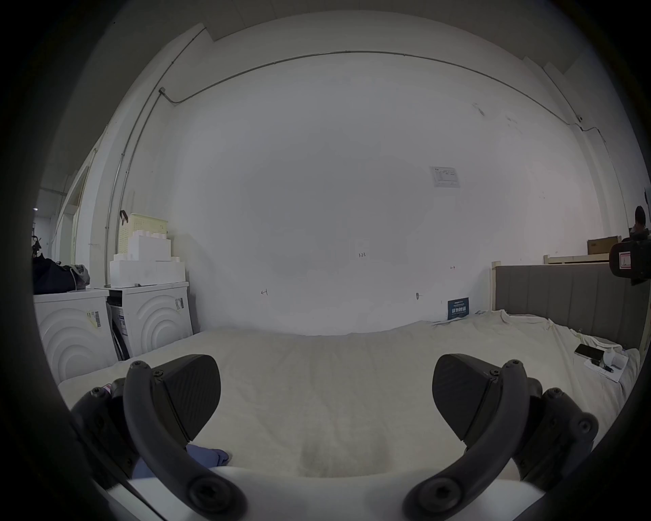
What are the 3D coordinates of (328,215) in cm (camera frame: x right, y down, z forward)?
(1.2, -28.7, 118.8)

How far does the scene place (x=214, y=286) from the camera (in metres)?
1.260

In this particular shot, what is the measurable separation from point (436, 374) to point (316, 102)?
1.778 m

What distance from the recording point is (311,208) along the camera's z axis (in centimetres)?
120.0

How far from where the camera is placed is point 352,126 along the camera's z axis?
1189mm

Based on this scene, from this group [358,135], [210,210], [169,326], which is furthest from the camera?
[210,210]

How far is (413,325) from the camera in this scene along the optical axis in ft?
3.501

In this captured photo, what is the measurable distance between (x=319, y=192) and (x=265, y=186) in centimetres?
39.4

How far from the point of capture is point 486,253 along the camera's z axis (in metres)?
1.064

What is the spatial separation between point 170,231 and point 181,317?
810 mm

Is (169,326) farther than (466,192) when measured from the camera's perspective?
No

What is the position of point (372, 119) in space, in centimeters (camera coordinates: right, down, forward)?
(35.3, -107.3, 117.5)

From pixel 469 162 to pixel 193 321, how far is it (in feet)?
8.297

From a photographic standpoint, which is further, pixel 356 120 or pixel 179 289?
pixel 356 120

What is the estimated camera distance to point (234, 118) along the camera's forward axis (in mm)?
1303

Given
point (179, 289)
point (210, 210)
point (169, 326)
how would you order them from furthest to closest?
point (210, 210)
point (179, 289)
point (169, 326)

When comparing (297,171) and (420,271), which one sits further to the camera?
(297,171)

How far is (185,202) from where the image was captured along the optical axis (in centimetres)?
132.4

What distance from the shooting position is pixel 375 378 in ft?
1.825

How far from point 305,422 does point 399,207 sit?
3.922 ft

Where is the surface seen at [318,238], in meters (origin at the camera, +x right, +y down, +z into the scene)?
(-0.050, -0.138, 1.189)

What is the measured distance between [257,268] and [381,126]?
1.363 m

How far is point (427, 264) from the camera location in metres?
1.115
